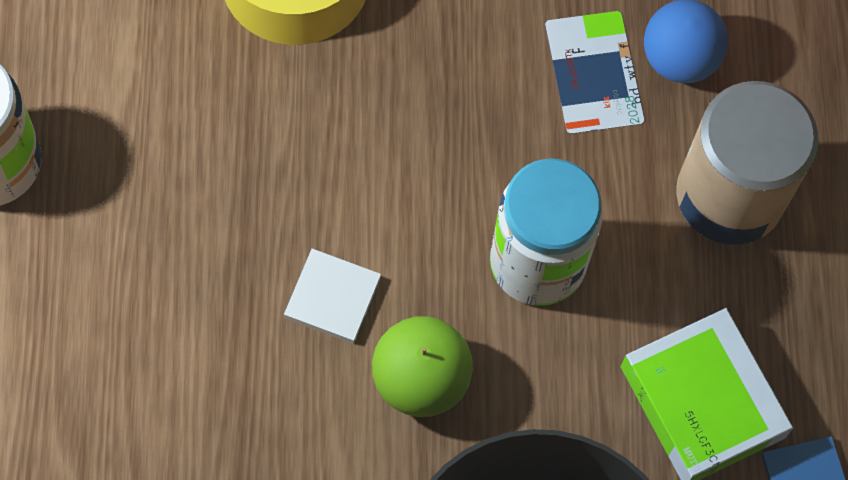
Measured from the camera, the jar at 546,231 is 123 cm away.
The card at 594,72 and the jar at 546,231 sit about 20 cm from each other.
From the viewpoint of this photo, the box at 706,396 is 128 cm away.
